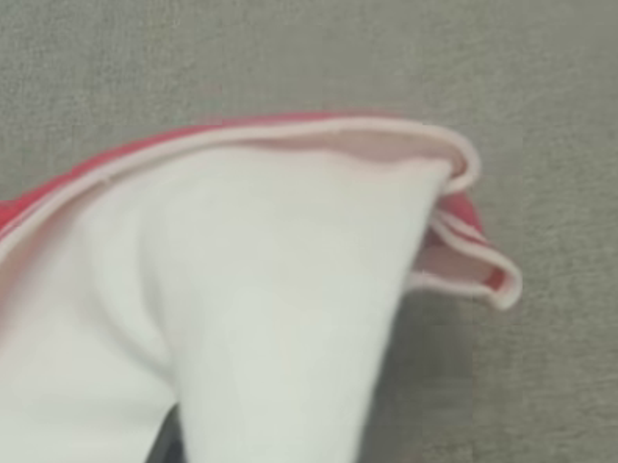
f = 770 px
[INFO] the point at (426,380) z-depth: 14.9 centimetres
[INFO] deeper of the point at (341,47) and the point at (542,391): The point at (341,47)
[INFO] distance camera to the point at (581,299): 15.8 centimetres
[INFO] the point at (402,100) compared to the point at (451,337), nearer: The point at (451,337)
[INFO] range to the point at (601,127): 18.9 centimetres
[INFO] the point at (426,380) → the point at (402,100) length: 7.9 centimetres
